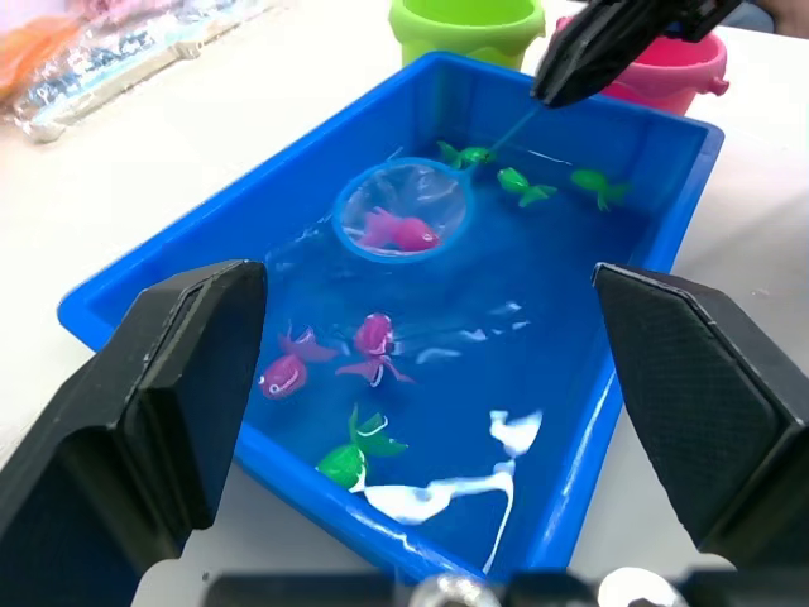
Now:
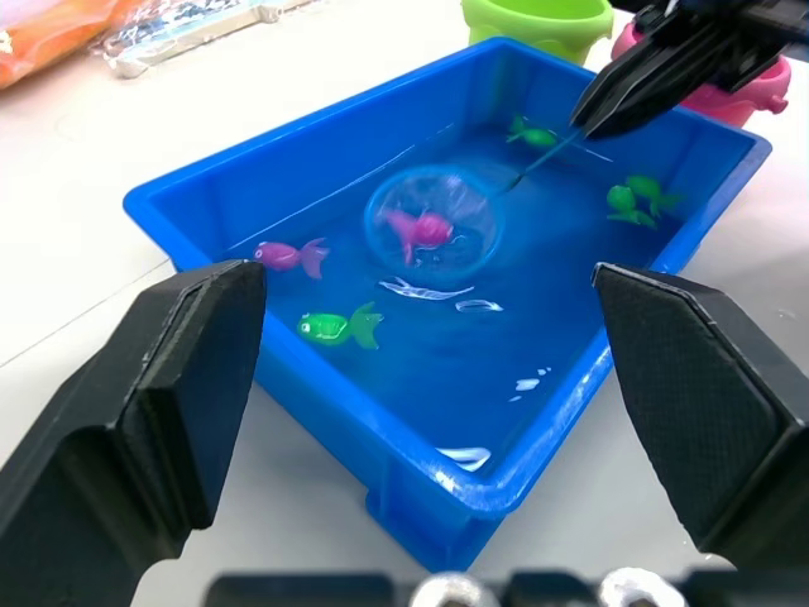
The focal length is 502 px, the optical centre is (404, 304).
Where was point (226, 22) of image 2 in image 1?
[144, 65]
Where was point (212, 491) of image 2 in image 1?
on the gripper
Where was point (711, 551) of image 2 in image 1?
on the gripper
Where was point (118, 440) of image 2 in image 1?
on the gripper
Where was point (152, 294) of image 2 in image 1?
on the gripper
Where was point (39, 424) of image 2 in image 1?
on the gripper
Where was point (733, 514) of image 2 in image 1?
on the gripper
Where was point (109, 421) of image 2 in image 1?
on the gripper
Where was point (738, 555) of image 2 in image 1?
on the gripper
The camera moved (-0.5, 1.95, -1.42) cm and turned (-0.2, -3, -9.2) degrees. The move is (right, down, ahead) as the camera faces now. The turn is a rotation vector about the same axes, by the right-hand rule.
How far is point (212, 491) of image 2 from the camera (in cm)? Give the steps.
In image 1: it moves with the camera, so can't triangulate
Depth by eye ≈ 6.9 cm
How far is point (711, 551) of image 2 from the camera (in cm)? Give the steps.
In image 1: it moves with the camera, so can't triangulate
Depth by eye ≈ 6.6 cm
